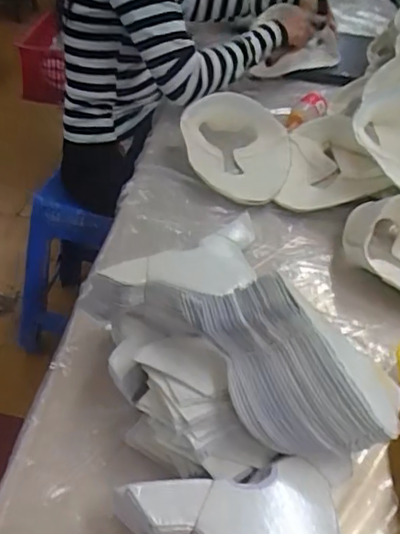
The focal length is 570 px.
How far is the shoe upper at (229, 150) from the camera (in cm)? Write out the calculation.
Edges: (234, 92), (235, 202)
Physical size ≈ 17.3 cm
Apparent size = √((235 - 234)² + (202 - 92)²) = 110 px
Distance from the camera = focal length · physical size / apparent size = 570 · 17.3 / 110 = 89.6 cm
